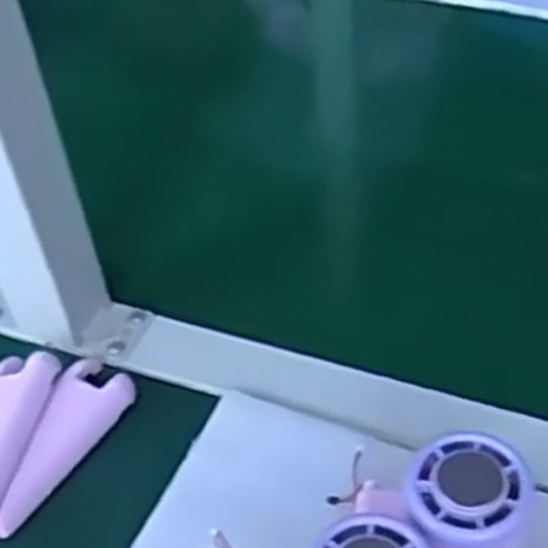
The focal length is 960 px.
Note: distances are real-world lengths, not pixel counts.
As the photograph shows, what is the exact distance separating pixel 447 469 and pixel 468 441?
20 mm

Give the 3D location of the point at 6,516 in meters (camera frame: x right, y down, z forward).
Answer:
(-0.131, 0.119, 0.477)

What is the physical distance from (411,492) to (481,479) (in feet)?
0.10

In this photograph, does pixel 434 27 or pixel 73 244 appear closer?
pixel 73 244

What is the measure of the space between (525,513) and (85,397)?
24.5 cm

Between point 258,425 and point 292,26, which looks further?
point 292,26

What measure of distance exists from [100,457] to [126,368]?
0.06m

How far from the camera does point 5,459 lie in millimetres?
491

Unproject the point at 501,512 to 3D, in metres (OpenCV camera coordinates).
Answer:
(0.096, 0.101, 0.397)

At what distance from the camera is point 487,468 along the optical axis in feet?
1.34

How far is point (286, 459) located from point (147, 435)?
7.7 centimetres

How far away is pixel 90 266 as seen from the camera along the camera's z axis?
560 mm

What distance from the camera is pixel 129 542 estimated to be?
458mm

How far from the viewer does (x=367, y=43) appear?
98.7cm

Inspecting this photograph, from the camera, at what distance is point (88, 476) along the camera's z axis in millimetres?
494

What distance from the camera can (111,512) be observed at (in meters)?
0.47

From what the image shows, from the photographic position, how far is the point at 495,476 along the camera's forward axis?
40.7cm

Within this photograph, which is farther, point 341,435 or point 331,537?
point 341,435

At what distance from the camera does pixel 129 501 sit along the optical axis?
47.5cm

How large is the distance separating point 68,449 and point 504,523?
0.759 ft

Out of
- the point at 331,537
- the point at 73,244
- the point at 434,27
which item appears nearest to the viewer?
the point at 331,537

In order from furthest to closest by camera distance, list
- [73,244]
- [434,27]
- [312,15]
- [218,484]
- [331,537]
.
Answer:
[434,27]
[312,15]
[73,244]
[218,484]
[331,537]

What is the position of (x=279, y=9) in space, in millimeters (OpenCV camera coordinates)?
(6, -255, 939)
